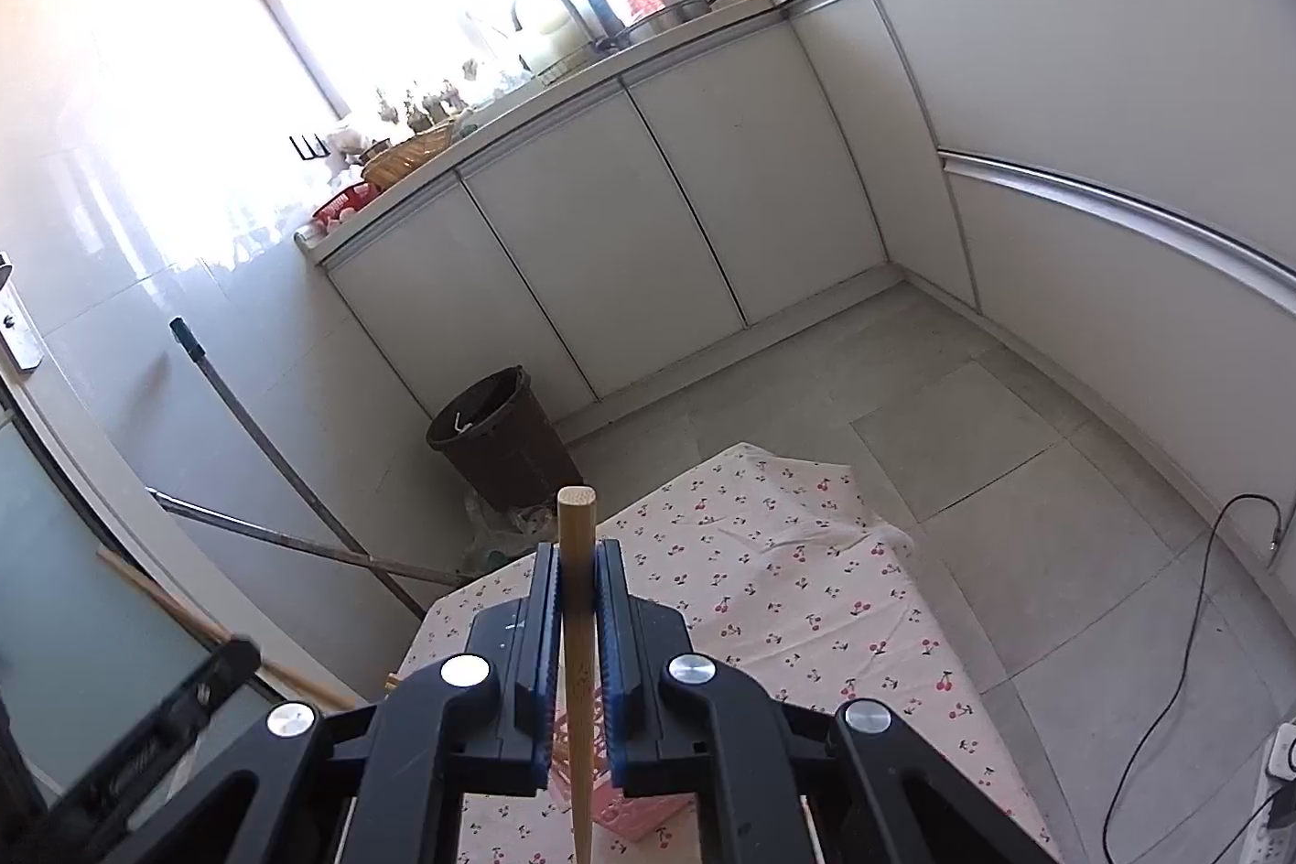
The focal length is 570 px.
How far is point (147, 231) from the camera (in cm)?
72.1
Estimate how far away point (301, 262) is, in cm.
115.2
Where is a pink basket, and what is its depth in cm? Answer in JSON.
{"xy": [622, 815], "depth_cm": 32.5}
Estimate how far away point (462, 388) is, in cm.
136.9
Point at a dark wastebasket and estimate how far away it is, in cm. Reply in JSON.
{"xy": [500, 439], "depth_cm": 111.2}
